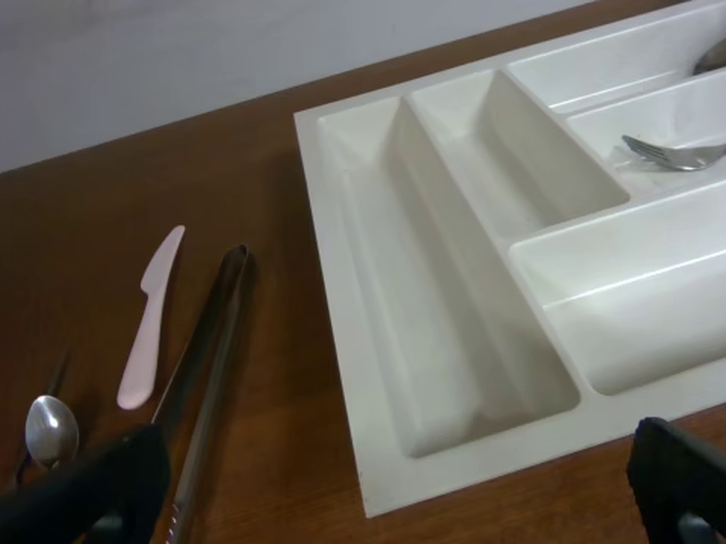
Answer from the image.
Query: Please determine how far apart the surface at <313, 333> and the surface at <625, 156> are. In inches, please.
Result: Estimated: 10.1 inches.
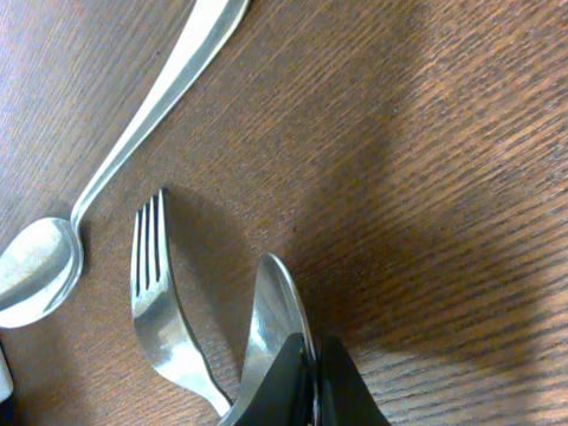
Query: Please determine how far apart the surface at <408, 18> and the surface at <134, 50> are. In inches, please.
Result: Estimated: 4.0 inches.
